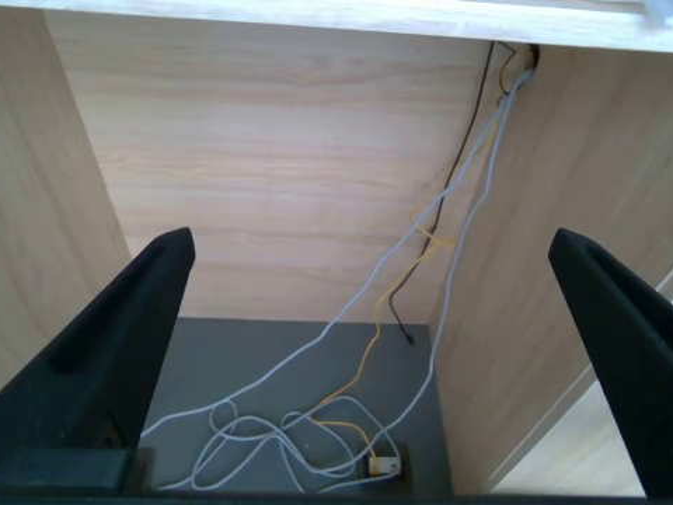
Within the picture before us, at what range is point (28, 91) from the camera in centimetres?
69.2

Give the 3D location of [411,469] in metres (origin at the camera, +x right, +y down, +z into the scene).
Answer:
(0.161, 0.466, 1.011)

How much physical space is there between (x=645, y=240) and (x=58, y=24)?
82.5 centimetres

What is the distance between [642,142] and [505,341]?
0.39m

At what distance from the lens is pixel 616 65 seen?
0.53m

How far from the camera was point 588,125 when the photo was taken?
0.57m

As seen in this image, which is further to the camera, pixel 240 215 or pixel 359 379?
pixel 359 379

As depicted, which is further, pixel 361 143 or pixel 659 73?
pixel 361 143

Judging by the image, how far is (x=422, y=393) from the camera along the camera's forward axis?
1114 mm

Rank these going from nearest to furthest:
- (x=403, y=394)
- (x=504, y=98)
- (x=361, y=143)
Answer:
(x=504, y=98) → (x=361, y=143) → (x=403, y=394)

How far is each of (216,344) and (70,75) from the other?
65.3 cm

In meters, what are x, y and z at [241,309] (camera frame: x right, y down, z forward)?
(-0.234, 0.146, 1.192)

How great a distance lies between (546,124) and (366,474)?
763mm

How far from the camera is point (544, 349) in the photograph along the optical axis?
2.137ft

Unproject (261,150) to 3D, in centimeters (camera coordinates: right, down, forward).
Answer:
(-13.5, -18.0, 87.1)

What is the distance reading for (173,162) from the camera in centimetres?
88.7

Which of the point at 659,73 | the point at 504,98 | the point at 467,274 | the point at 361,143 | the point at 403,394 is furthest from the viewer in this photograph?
the point at 403,394

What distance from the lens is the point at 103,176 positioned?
90.5cm

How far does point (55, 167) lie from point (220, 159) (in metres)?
0.26

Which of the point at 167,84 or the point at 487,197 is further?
the point at 487,197

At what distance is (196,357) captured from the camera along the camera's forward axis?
113.6 cm

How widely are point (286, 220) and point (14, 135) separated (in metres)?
0.48

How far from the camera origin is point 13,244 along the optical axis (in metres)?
0.65
